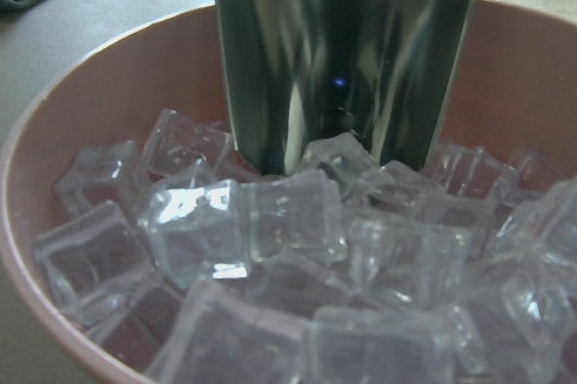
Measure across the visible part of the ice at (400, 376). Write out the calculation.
Actual size ≈ 3.0 cm
Opposite edges: (304, 376), (453, 376)
Size in pixels = 453 - 304 = 149 px
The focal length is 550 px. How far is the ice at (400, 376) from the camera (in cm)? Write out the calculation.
Depth = focal length * actual size / size in pixels = 550 * 3.0 / 149 = 11.1 cm
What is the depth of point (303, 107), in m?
0.201
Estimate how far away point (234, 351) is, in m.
0.115
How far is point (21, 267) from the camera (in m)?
0.113
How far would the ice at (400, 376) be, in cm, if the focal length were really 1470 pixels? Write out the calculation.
Depth = focal length * actual size / size in pixels = 1470 * 3.0 / 149 = 29.6 cm
